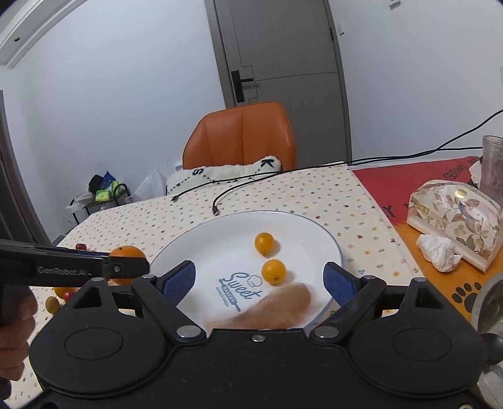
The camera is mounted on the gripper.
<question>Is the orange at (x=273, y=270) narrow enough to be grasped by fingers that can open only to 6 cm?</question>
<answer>Yes</answer>
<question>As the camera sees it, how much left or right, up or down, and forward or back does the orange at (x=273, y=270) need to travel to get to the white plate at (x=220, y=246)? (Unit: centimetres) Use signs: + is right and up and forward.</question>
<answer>(-6, 1, 7)</answer>
